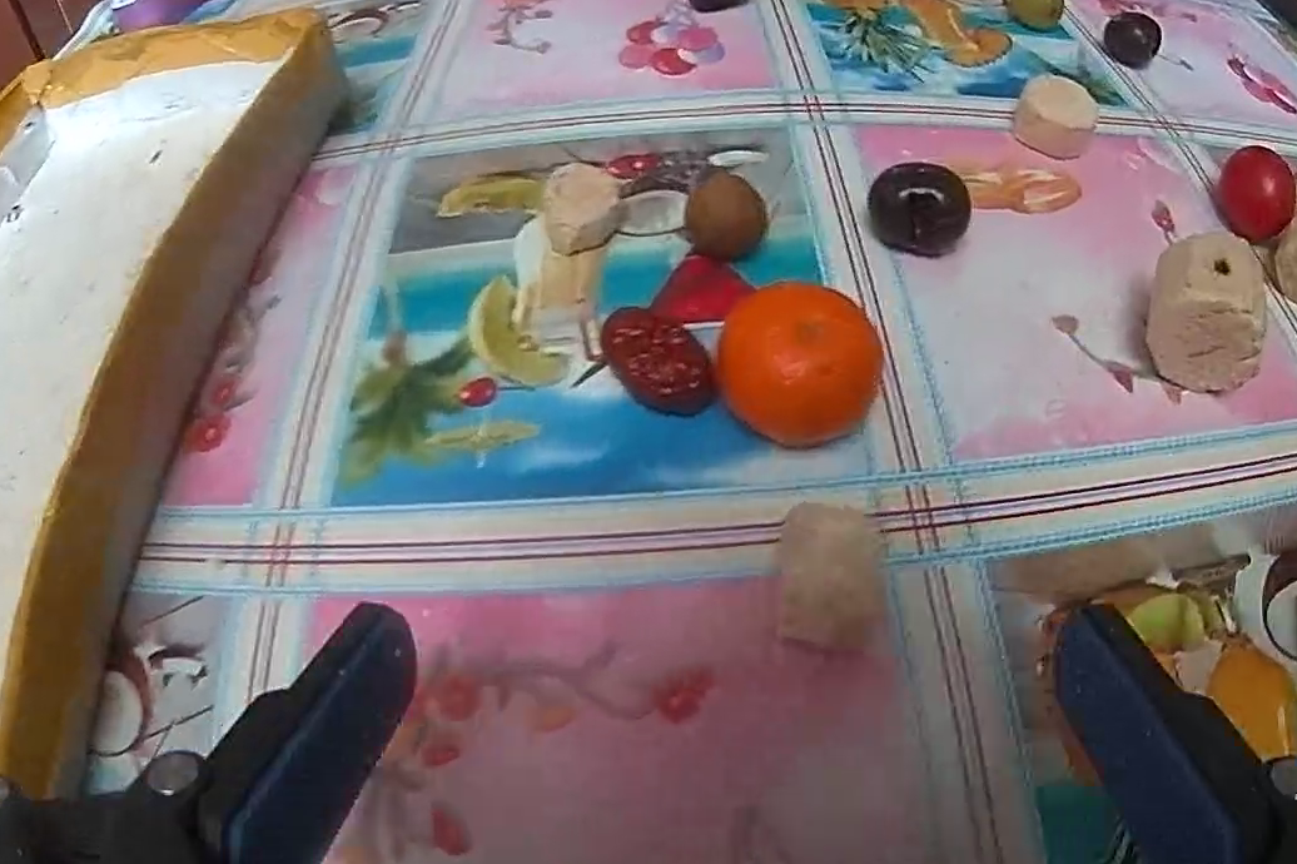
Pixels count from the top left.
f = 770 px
<question>If you cut the photo vertically between the orange at (795, 352) and the beige corn-like chunk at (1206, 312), would the beige corn-like chunk be on the right-hand piece?</question>
<answer>yes</answer>
<question>Which side of the beige corn-like chunk, right or left in the camera view, faces away from the orange at (795, 352)?</question>
<answer>right</answer>
<question>Reading the image from its top edge downward, does the beige corn-like chunk come before the red tomato at (1255, 182)?</question>
<answer>no</answer>
